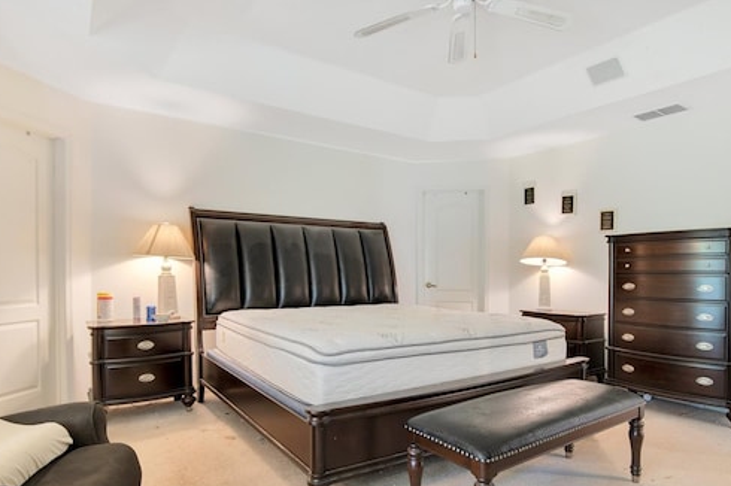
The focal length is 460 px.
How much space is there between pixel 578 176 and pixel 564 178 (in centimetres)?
16

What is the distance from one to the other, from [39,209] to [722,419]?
5633 millimetres

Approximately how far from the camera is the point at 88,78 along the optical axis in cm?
359

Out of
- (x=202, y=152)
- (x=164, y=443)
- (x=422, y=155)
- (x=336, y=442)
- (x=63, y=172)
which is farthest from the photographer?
(x=422, y=155)

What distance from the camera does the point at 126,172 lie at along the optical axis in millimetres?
4160

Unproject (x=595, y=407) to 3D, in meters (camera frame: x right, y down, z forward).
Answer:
(1.14, 0.82, 2.19)

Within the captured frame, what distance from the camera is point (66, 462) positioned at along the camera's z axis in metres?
1.55

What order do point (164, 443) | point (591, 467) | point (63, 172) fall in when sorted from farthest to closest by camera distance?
point (63, 172) > point (164, 443) > point (591, 467)

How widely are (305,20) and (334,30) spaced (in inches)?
9.6

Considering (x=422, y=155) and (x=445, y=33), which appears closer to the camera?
(x=445, y=33)

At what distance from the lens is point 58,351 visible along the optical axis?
12.4 ft

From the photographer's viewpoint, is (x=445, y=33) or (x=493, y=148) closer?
(x=445, y=33)

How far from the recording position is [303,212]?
5049 mm

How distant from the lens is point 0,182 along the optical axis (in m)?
3.46

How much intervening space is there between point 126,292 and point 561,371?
3.64m

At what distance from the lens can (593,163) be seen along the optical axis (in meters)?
4.81

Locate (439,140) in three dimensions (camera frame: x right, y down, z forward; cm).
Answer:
(81, -109, 501)

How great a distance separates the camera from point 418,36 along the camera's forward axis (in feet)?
11.7

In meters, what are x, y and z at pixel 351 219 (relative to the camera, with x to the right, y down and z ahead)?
(-0.15, -0.26, 5.35)

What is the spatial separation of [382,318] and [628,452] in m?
1.81

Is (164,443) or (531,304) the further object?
(531,304)

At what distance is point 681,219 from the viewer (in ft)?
13.4

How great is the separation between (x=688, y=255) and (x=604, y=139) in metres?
1.65
